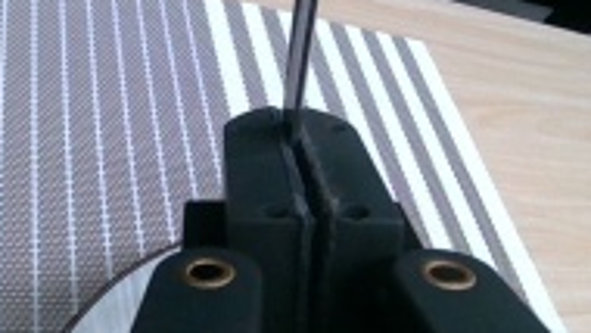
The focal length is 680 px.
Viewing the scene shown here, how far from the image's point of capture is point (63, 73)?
0.278m

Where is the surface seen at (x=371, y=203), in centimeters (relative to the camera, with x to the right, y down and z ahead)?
(0.9, 0.4, 8.3)

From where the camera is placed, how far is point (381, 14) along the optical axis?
1.409 ft

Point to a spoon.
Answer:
[306,26]

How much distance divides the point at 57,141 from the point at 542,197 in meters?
0.265

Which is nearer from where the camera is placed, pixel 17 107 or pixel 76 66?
pixel 17 107

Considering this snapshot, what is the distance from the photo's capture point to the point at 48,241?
230 mm

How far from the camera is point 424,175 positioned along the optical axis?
35.0 centimetres

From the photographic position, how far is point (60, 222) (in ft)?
0.777

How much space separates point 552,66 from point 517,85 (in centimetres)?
5.6

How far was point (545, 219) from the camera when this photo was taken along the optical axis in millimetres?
378

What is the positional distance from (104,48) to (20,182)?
0.085 metres

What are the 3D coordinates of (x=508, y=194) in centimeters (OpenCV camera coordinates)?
(11.2, 1.4, 37.5)

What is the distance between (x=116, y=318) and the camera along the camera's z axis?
20.0 cm

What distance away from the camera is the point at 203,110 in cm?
30.4

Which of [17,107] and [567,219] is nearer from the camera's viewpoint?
[17,107]
